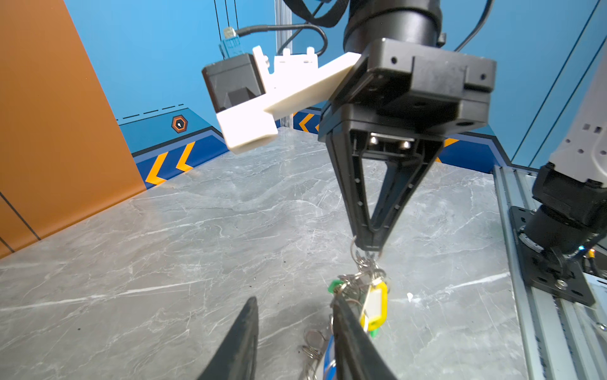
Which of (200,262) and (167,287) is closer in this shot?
(167,287)

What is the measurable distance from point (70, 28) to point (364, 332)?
2.014 ft

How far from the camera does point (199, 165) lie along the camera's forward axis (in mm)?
668

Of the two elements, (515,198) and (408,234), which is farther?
(515,198)

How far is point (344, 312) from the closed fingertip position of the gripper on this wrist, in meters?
0.03

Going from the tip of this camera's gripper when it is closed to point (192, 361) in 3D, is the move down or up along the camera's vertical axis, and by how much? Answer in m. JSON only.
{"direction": "down", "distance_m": 0.136}

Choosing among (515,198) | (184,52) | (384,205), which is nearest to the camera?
(384,205)

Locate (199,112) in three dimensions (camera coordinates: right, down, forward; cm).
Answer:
(-28.2, -20.2, 62.5)

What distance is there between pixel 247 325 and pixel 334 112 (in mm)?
125

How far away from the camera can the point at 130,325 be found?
274 millimetres

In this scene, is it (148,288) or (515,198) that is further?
(515,198)

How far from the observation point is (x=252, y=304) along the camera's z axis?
0.288 feet

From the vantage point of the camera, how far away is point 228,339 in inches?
2.73

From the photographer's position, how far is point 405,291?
0.31m

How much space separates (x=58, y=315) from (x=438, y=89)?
0.47 meters

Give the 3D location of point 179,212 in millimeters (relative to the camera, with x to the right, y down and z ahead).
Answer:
(-247, 53, 454)

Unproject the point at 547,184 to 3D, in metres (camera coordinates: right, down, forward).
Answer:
(0.364, -0.002, 0.307)

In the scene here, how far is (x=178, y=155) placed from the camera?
607 mm

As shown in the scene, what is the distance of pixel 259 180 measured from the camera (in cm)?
55.3

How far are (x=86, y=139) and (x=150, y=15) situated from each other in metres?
0.29

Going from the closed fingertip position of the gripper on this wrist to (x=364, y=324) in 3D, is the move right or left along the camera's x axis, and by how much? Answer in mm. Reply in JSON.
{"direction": "right", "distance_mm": 47}

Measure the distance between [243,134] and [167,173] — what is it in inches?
22.72

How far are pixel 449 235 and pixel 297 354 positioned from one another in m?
0.33

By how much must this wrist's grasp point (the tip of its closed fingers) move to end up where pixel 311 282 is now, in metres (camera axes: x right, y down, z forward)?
(0.024, 0.085, 0.224)

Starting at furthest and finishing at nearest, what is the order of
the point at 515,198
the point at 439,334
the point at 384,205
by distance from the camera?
the point at 515,198
the point at 439,334
the point at 384,205

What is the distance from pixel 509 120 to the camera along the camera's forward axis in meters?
0.56

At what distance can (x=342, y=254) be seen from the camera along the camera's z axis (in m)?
0.36
